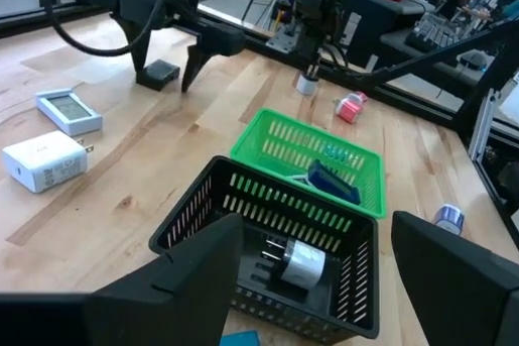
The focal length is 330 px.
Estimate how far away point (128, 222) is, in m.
0.27
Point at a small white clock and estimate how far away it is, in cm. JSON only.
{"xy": [77, 119], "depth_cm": 32.1}
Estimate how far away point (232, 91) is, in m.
0.51
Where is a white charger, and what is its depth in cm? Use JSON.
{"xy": [45, 159], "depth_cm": 25.4}
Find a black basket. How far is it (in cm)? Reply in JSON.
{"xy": [293, 216], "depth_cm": 29.4}
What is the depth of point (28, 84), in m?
0.36
